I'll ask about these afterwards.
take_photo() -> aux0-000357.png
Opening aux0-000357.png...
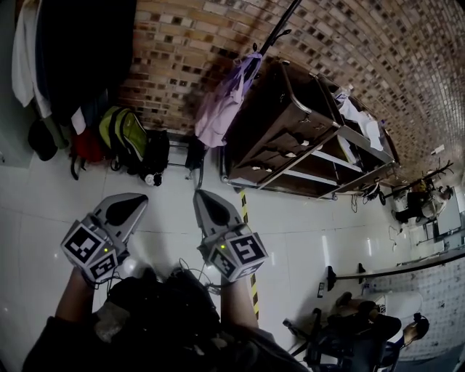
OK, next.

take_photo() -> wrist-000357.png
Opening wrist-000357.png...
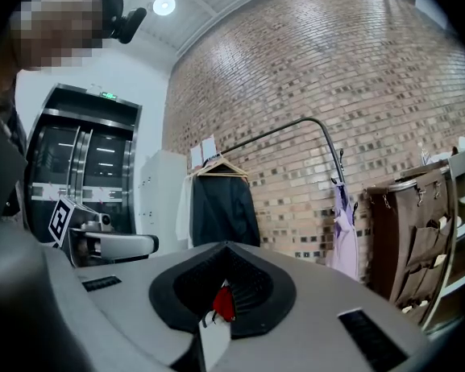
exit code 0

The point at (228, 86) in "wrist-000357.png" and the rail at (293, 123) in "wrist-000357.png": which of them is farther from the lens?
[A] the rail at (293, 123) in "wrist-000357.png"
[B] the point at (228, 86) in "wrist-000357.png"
B
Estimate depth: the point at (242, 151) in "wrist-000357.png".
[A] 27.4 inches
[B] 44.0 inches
B
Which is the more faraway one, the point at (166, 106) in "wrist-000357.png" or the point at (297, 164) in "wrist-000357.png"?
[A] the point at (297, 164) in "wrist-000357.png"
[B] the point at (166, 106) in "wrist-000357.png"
B
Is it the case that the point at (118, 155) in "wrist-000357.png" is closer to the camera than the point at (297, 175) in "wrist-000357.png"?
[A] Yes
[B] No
B
